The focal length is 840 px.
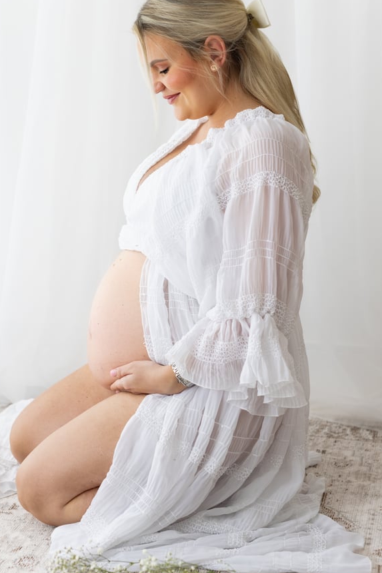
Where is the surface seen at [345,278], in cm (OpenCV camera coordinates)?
(49, -2, 270)

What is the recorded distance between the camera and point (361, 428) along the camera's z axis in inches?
102

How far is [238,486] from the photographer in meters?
1.86

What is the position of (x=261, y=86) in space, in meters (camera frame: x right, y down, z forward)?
(0.16, -0.45, 1.87)

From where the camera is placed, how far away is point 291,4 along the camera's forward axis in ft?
8.52

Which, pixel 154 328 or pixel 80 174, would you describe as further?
pixel 80 174

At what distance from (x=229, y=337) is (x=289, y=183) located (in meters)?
0.34

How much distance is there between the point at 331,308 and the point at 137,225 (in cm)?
103

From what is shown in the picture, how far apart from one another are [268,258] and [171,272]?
0.77 ft

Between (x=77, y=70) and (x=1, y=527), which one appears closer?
(x=1, y=527)

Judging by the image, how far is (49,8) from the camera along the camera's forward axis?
2.67 metres

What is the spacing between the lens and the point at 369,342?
2.70 meters

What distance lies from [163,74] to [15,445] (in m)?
0.99

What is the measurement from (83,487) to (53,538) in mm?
122

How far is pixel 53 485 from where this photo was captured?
182cm

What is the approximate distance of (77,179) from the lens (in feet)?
9.05

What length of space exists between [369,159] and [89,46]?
0.97m

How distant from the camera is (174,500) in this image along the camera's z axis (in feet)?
5.78

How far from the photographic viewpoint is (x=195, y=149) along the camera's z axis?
1.81 metres

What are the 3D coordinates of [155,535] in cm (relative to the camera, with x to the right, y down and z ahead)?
(-8, 52, 177)

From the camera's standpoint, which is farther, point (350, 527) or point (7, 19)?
point (7, 19)
